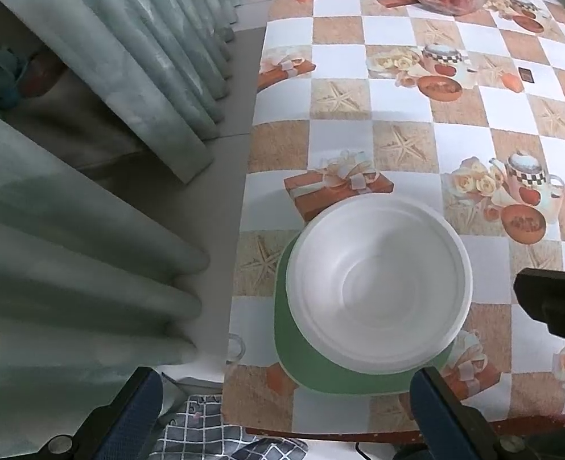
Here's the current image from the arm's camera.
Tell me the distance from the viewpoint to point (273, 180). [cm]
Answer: Around 34.5 centimetres.
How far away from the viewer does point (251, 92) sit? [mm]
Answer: Around 1103 millimetres.
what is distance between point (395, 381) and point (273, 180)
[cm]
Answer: Around 21.7 centimetres.
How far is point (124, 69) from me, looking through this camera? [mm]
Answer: Around 610 millimetres.
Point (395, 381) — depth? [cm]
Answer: Around 21.8 centimetres.
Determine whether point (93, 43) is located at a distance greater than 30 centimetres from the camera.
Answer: Yes.
